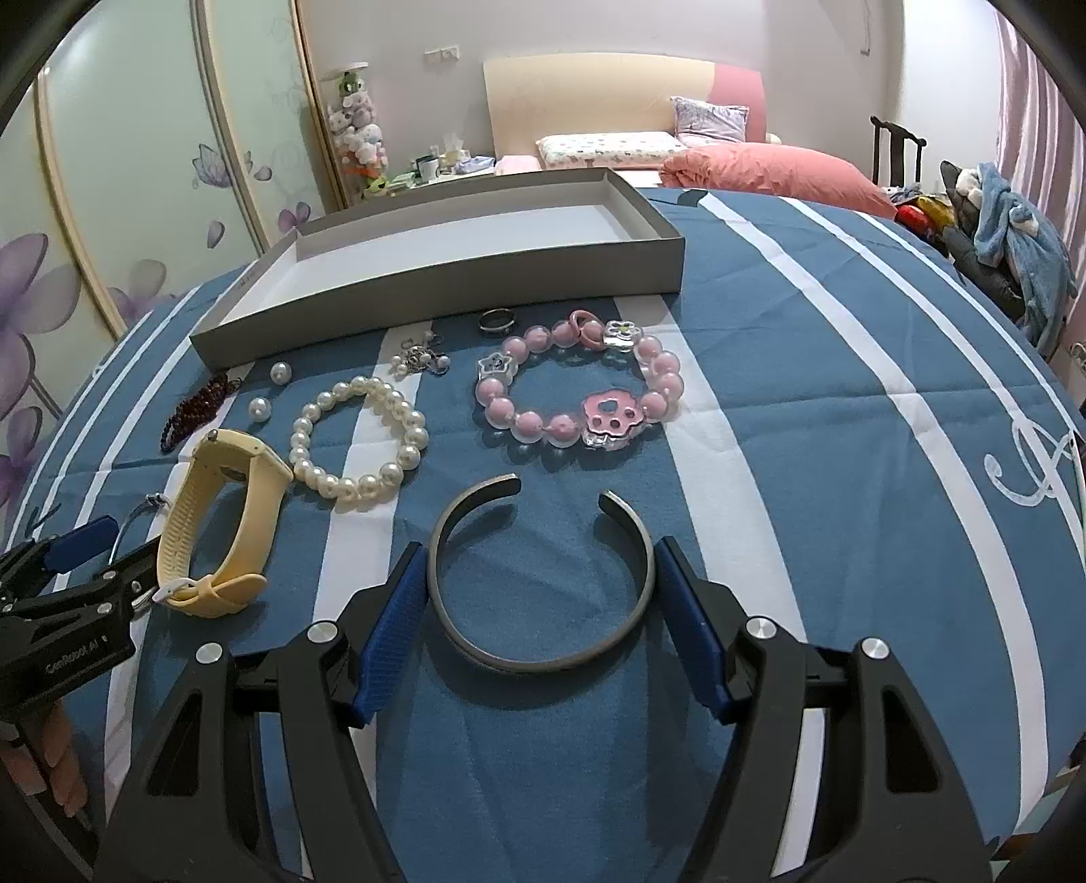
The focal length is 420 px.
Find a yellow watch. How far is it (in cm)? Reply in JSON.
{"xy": [228, 455], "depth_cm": 13.7}
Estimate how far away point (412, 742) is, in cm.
9.0
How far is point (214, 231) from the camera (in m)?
0.925
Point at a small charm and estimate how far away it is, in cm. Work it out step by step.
Position in the image: (612, 427)
Opposite edges: (586, 419), (645, 419)
Size in pixels = 645 - 586 = 59 px
Actual size ≈ 2.2 cm
Distance from the camera = focal length · actual size / size in pixels = 420 · 2.2 / 59 = 15.7 cm
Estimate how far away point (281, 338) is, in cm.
21.4
